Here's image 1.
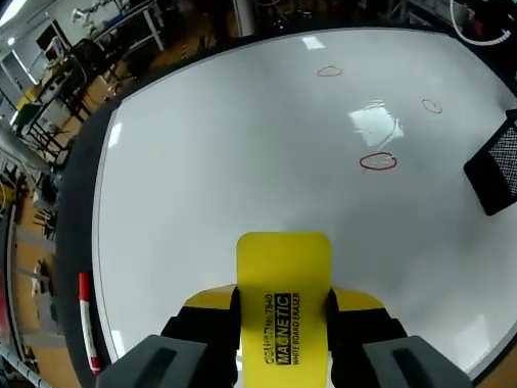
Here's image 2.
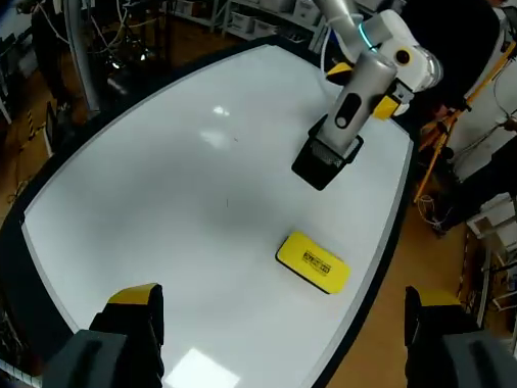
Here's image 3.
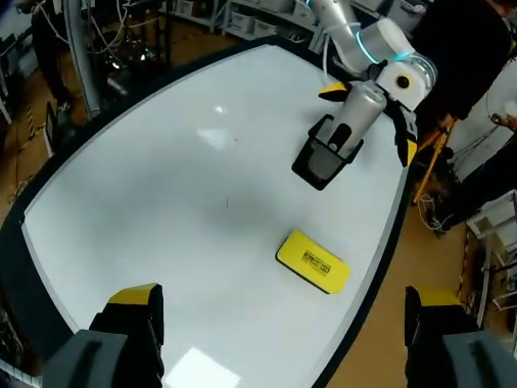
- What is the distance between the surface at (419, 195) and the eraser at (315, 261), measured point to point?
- They're about 174.1 centimeters apart.
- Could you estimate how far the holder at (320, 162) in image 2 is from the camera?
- Estimated at 33.2 centimeters.
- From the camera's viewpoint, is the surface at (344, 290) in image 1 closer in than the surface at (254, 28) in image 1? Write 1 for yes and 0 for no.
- 1
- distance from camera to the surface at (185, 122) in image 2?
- Roughly 39.6 centimeters from the viewpoint.
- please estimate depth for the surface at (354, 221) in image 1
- The depth is 17.4 centimeters.
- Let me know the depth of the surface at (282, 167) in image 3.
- The depth is 38.5 centimeters.
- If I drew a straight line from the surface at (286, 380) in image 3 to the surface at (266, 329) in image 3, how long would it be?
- About 9.1 centimeters.
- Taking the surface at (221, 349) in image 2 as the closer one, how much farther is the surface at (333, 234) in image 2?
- The surface at (333, 234) in image 2 is farther by 10.8 centimeters.
